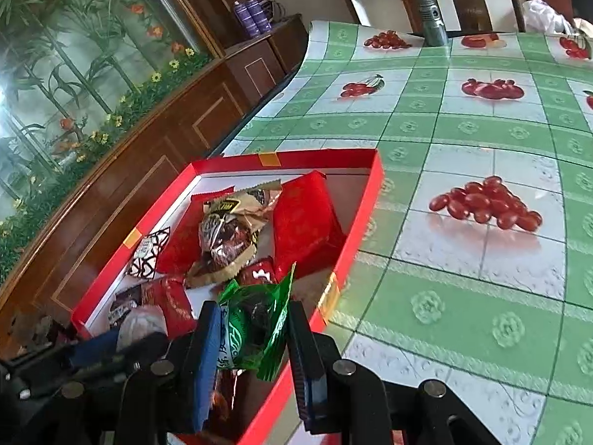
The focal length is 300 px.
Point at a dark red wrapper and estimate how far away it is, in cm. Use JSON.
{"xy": [309, 236], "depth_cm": 22.7}
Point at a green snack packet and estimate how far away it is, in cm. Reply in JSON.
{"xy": [254, 310], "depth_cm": 11.4}
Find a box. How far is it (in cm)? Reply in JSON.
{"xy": [353, 172], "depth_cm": 26.6}
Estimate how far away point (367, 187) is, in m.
0.22
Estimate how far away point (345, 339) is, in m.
0.18
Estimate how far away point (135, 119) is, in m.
1.05
